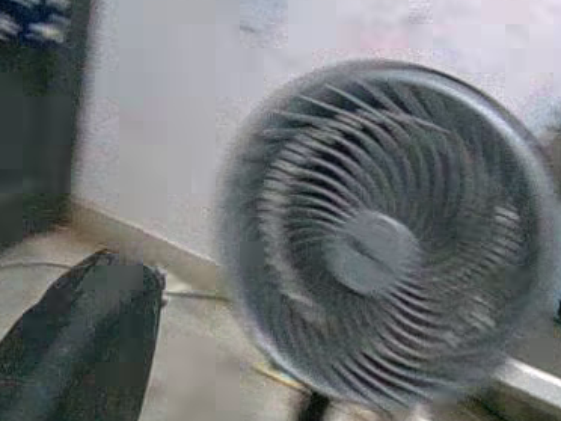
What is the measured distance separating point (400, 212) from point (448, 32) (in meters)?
0.76

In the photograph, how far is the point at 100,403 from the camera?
7.2 cm

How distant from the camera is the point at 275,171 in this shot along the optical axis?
1.471 feet

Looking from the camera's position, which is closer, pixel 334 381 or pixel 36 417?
pixel 36 417

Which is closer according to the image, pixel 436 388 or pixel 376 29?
pixel 436 388

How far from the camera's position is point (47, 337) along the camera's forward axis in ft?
0.22

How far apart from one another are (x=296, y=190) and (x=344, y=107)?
0.07 meters

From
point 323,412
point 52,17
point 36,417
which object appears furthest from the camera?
point 52,17

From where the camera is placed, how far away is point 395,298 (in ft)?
1.42

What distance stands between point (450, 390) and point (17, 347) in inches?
15.87

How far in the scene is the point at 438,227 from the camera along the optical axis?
422 millimetres

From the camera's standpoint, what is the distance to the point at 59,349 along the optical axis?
6.6cm

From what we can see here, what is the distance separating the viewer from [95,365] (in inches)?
2.71

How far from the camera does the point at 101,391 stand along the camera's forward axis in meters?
0.07

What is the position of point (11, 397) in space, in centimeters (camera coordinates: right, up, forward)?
(-2.7, -1.8, 6.0)

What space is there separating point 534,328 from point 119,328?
0.38 metres

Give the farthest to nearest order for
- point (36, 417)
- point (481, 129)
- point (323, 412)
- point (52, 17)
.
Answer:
1. point (52, 17)
2. point (323, 412)
3. point (481, 129)
4. point (36, 417)

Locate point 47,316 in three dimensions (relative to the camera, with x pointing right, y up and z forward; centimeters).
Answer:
(-2.7, -1.2, 7.2)

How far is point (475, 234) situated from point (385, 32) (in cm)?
78.2

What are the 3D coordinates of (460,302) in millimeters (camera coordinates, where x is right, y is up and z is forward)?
(127, -65, 420)

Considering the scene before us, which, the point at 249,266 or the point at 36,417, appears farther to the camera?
the point at 249,266

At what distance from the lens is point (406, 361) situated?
433 mm

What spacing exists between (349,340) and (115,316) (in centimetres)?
39.2
